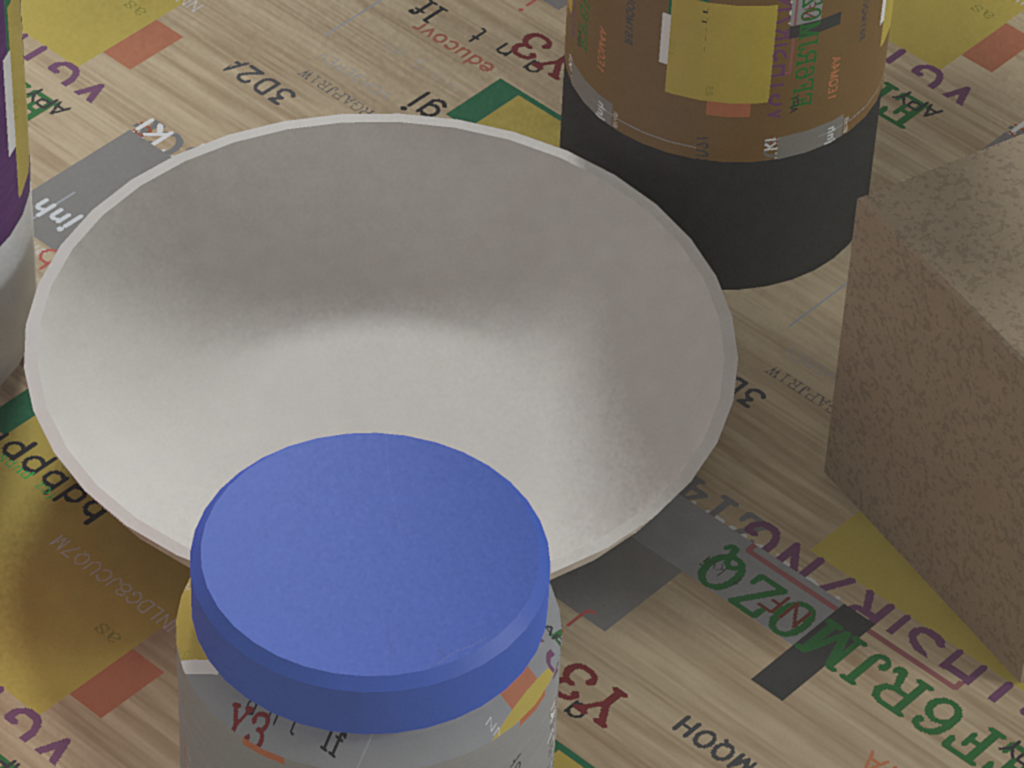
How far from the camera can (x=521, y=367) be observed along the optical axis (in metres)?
0.960

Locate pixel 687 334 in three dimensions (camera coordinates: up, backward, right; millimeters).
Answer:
(11, -941, 40)

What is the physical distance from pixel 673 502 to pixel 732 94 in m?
0.094

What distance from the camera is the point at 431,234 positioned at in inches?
38.53

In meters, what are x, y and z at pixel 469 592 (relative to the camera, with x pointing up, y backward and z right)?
(-0.037, -0.741, -0.008)

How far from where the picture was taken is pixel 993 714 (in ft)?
2.927

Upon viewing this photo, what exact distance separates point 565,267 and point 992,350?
0.462 feet

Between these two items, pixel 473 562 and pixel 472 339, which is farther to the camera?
pixel 472 339

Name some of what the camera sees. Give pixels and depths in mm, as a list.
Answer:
- jar (368, 614): 736 mm

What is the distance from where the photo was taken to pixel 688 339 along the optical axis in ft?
3.083

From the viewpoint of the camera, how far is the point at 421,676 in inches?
28.63

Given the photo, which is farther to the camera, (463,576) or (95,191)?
(95,191)

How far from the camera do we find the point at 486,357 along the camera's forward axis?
96.2cm

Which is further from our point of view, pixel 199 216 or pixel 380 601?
pixel 199 216

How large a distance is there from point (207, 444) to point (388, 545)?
0.195 metres

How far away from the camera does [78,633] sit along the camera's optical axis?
900mm

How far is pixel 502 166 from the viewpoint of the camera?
0.976 m

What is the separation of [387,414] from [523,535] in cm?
19.8
